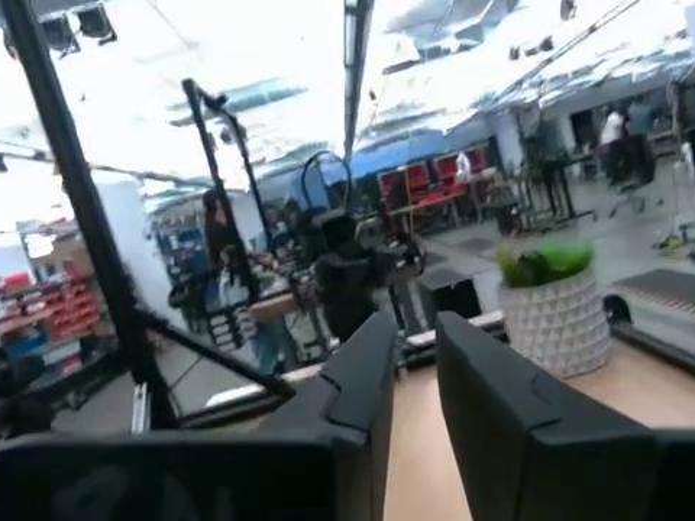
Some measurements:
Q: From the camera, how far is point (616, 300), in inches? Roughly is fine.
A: 28 in
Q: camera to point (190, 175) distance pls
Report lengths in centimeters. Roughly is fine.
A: 456 cm
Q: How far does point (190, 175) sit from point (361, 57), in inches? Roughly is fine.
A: 78 in
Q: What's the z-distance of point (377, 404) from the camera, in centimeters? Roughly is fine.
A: 6 cm
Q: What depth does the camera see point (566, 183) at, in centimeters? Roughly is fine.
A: 476 cm
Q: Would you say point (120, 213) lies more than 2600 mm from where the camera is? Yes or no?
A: Yes
